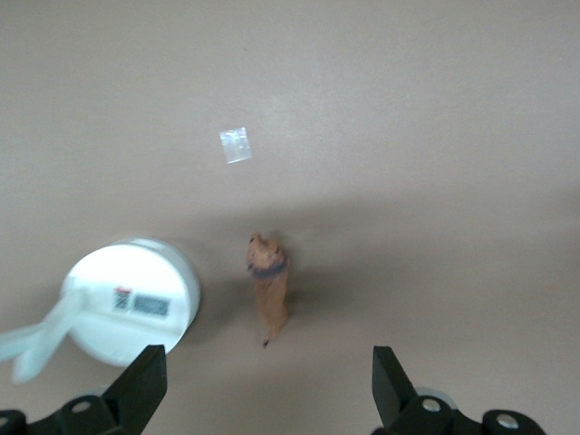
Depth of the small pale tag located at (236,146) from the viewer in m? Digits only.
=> 0.335
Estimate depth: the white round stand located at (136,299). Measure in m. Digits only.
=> 0.329
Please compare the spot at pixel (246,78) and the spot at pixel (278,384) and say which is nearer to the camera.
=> spot at pixel (246,78)
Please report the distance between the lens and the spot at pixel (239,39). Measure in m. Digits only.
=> 0.320
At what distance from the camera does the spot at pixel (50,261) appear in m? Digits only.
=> 0.352
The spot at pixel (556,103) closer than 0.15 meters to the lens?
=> nope
